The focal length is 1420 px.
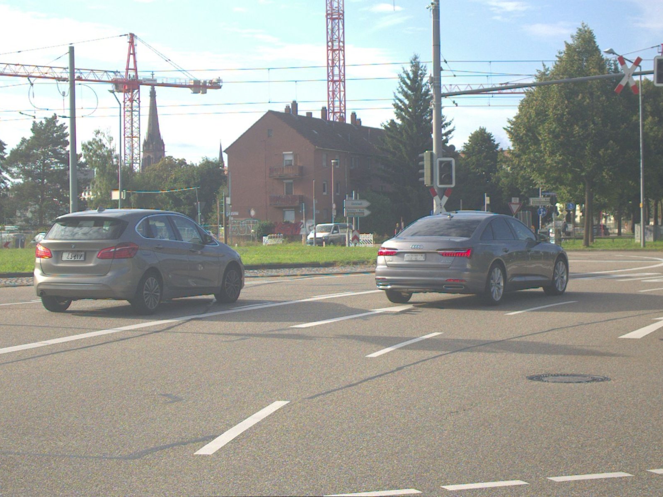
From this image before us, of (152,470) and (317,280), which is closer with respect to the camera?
(152,470)

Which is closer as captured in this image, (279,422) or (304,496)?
(304,496)

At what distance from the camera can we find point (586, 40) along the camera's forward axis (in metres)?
78.5

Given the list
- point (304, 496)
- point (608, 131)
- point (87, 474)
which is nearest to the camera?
point (304, 496)

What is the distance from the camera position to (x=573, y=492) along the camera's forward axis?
799cm

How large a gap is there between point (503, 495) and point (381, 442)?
1.85 metres

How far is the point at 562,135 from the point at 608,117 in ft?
8.73

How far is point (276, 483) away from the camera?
321 inches

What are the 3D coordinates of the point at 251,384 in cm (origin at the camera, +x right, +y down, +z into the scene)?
(-72, 121, 1272)

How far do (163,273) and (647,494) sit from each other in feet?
45.6

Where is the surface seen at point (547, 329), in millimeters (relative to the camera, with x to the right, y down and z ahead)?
(2767, 1029, 18242)

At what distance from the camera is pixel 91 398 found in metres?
11.6

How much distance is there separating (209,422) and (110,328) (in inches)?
325

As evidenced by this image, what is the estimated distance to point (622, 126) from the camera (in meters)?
75.5

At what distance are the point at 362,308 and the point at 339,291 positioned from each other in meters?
4.06

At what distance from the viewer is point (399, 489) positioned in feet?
26.3

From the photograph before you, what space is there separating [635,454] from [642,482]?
809 millimetres

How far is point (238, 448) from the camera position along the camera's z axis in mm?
9294

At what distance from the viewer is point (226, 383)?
12.7 metres

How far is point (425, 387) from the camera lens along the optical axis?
12.6 meters

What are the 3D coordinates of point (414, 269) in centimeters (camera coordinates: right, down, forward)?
(126, 31, 2178)

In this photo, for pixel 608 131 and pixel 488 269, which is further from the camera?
pixel 608 131

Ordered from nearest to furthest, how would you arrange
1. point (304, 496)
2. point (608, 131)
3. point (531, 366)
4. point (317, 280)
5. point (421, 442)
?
point (304, 496) → point (421, 442) → point (531, 366) → point (317, 280) → point (608, 131)
